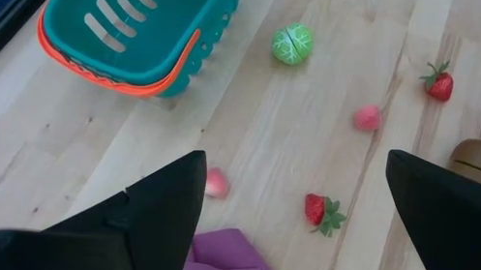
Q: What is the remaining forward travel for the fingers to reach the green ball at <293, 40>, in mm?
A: 286mm
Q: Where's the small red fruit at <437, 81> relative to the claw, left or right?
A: right
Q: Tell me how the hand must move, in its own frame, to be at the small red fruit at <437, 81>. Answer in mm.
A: right 188mm; down 38mm; forward 268mm
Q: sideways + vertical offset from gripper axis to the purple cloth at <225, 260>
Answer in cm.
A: left 5.6cm; down 18.6cm
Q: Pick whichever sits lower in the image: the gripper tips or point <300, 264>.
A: point <300, 264>
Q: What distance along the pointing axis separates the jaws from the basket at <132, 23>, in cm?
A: 34.3cm
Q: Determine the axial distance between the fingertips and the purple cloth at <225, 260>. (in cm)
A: 14.2cm
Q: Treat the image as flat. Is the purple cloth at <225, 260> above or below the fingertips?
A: below
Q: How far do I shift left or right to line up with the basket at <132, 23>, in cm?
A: left 20.1cm
